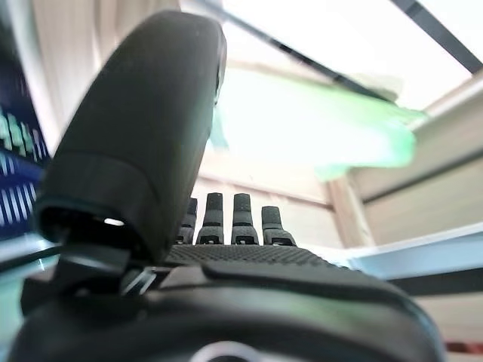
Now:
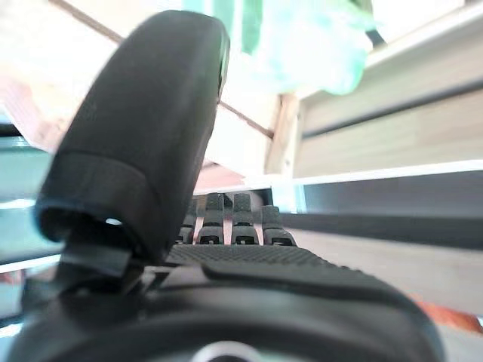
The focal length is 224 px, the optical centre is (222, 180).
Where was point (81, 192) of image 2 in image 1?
on the gripper
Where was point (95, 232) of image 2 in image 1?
on the gripper
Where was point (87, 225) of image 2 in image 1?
on the gripper
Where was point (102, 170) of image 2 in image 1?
on the gripper
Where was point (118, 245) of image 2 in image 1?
on the gripper
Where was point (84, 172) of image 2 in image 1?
on the gripper
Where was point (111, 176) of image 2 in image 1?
on the gripper
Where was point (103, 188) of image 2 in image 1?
on the gripper
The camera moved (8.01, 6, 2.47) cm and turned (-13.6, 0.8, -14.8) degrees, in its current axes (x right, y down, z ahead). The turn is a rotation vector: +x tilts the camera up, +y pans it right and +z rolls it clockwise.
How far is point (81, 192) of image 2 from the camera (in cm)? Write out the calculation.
In image 1: it moves with the camera, so can't triangulate
Estimated depth ≈ 4.7 cm
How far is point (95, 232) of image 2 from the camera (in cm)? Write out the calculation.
In image 1: it moves with the camera, so can't triangulate
Estimated depth ≈ 5.3 cm
